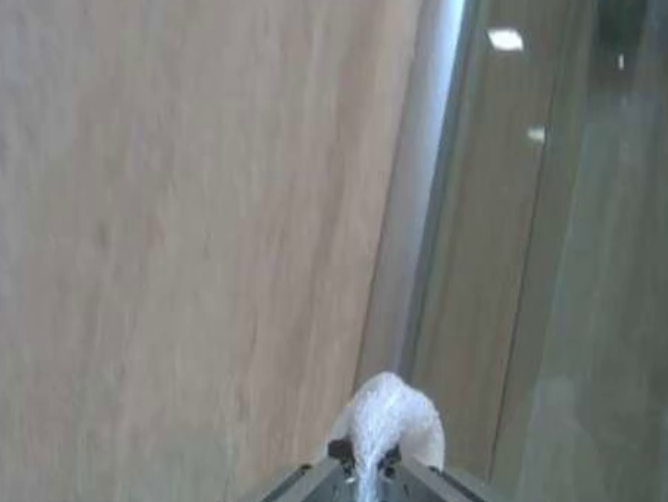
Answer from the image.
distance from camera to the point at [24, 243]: 19 cm.
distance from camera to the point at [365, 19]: 35 cm.
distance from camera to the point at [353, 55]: 34 cm.
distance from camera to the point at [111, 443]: 22 cm.
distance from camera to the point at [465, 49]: 41 cm.
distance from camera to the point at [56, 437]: 20 cm.
